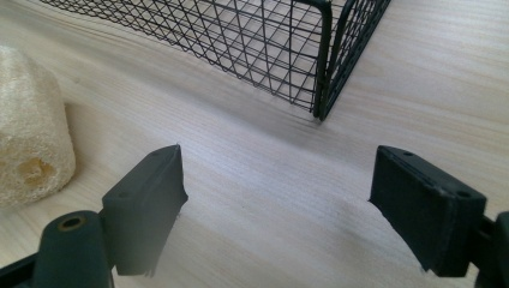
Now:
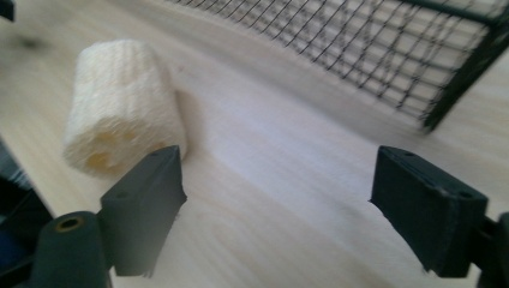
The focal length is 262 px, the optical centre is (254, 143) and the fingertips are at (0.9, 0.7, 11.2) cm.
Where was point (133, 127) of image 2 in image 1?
out of view
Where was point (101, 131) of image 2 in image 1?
out of view
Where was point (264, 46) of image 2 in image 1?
[166, 52]
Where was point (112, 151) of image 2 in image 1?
out of view
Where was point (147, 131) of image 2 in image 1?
[8, 144]
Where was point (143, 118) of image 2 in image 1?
[1, 129]
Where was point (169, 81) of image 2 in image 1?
[54, 90]
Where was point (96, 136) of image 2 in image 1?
out of view
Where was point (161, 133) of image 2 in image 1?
[31, 147]
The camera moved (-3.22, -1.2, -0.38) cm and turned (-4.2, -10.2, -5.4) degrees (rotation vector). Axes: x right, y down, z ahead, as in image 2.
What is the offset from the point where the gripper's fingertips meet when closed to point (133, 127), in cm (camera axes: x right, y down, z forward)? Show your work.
Same point in image 1: out of view, so can't triangulate
Depth ≈ 13.9 cm
Right of the camera = (x - centre x) · depth / focal length = (133 - 254) · 13.9 / 262 = -6.4 cm
Down from the camera = (y - centre y) · depth / focal length = (127 - 143) · 13.9 / 262 = -0.8 cm
From the fingertips = (right, down, depth) - fingertips = (-6.4, -0.8, 13.9) - (0.9, 0.7, 11.2) = (-7.3, -1.5, 2.7) cm
If I closed now, would that point be between the fingertips? no
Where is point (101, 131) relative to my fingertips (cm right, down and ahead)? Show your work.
Same point in image 1: out of view, so can't triangulate
Depth ≈ 13.4 cm
Right of the camera = (x - centre x) · depth / focal length = (101 - 254) · 13.4 / 262 = -7.8 cm
Down from the camera = (y - centre y) · depth / focal length = (131 - 143) · 13.4 / 262 = -0.6 cm
From the fingertips = (right, down, depth) - fingertips = (-7.8, -0.6, 13.4) - (0.9, 0.7, 11.2) = (-8.7, -1.3, 2.2) cm
If I closed now, would that point be between the fingertips? no
